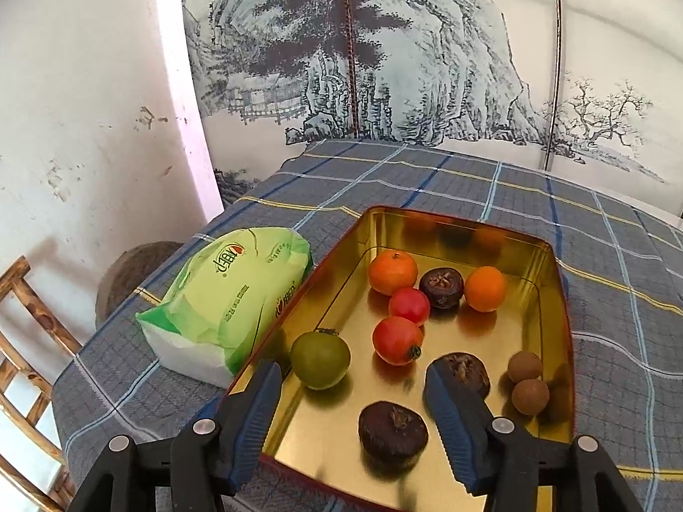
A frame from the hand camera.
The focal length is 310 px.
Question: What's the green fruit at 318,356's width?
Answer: 1.5 in

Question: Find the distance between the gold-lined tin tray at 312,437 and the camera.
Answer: 6.8 in

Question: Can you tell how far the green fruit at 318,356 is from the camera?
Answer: 7.1 in

